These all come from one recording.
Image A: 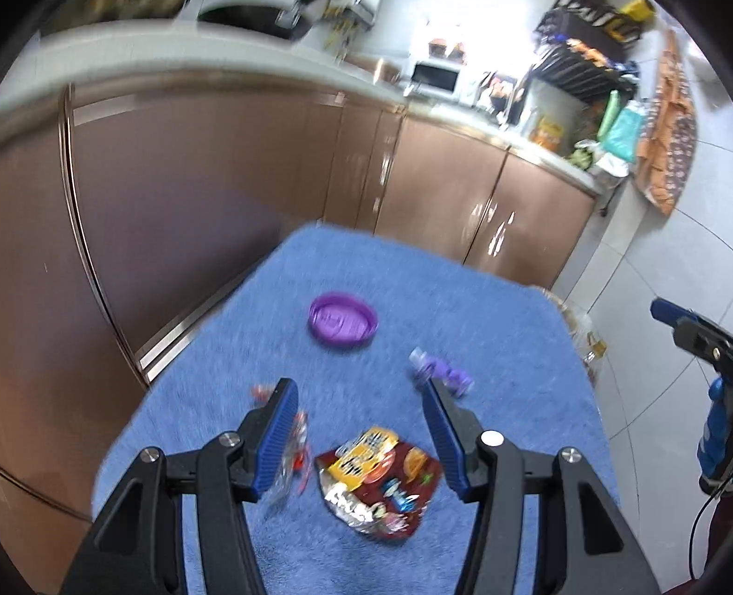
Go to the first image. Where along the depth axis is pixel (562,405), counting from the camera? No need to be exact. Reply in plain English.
Approximately 330 millimetres.
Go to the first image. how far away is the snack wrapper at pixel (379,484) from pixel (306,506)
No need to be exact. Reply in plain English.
That's roughly 67 millimetres.
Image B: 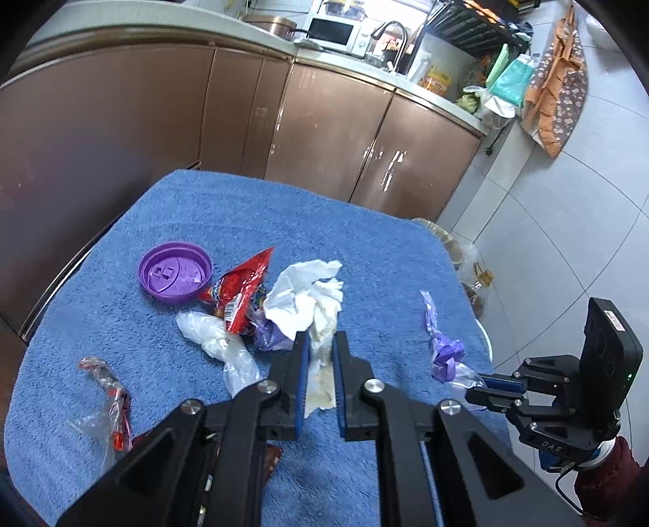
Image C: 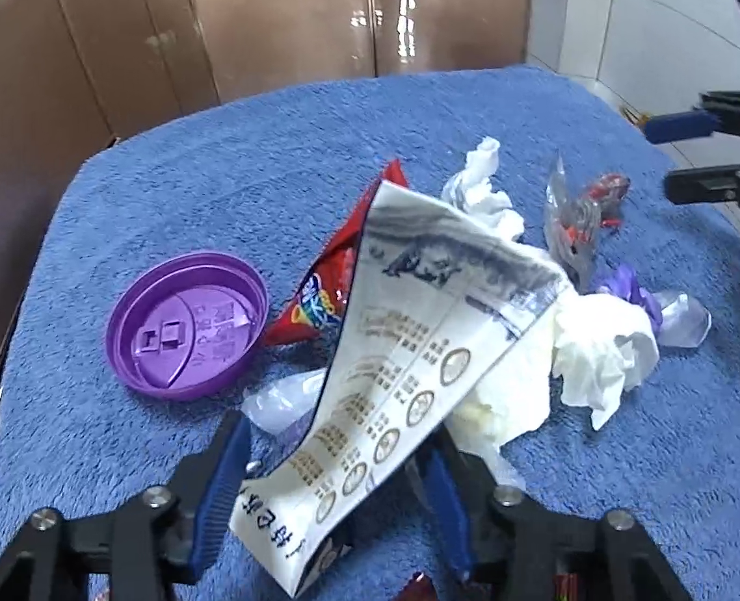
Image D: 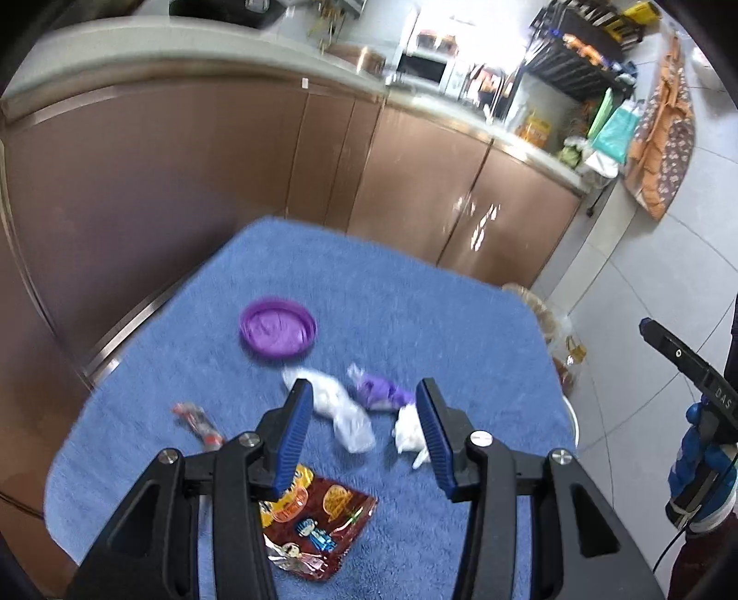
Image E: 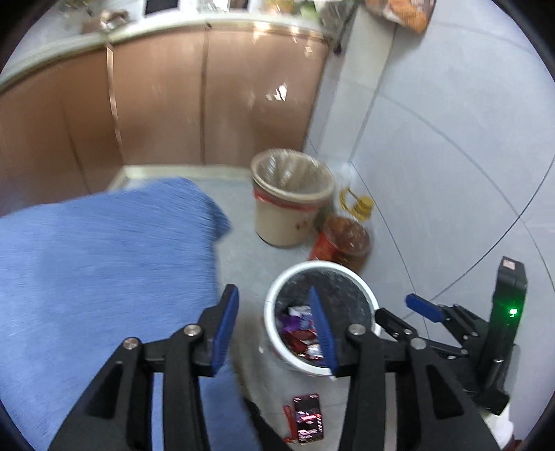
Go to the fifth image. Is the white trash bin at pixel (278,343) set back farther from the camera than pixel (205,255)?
yep
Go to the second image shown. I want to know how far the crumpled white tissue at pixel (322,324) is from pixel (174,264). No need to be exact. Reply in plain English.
227 millimetres or so.
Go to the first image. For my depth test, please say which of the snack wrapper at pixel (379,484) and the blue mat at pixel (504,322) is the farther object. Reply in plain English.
The blue mat, by depth.
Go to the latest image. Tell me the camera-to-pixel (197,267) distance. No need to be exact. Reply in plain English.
About 192 millimetres.
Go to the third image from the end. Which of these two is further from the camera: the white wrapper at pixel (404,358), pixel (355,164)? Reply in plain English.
Pixel (355,164), by depth.
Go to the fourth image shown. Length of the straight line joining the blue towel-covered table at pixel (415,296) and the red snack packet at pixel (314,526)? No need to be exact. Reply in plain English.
approx 361 millimetres
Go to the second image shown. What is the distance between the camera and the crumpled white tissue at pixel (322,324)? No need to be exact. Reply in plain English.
Looks like 118 millimetres.
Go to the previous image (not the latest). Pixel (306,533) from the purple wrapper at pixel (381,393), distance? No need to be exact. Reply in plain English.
Roughly 150 millimetres in a straight line.
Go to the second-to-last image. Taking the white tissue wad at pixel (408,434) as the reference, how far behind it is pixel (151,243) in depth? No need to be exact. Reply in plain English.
The gap is 66 millimetres.
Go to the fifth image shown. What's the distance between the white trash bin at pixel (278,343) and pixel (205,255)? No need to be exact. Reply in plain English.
Looks like 233 millimetres.
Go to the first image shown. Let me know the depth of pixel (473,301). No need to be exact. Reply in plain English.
Roughly 482 millimetres from the viewpoint.
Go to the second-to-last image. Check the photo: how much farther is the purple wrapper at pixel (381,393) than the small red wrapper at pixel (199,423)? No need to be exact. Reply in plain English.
Roughly 60 millimetres.
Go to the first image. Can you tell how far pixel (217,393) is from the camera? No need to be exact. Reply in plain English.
251 millimetres or so.
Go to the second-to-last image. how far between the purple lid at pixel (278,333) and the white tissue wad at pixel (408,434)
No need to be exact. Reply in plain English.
I'd say 183 millimetres.
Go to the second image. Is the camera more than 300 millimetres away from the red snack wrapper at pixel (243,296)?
nope
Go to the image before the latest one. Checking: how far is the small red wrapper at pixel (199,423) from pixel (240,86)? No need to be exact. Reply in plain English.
I get 444 millimetres.
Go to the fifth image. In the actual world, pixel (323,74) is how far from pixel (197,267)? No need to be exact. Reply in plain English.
roughly 837 millimetres
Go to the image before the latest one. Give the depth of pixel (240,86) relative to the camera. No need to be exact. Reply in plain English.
293 millimetres from the camera.
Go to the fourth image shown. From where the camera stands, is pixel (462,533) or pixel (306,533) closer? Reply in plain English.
pixel (306,533)
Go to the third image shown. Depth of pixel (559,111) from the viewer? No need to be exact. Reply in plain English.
Its depth is about 340 millimetres.
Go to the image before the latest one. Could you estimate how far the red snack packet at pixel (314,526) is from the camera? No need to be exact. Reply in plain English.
Roughly 165 millimetres.
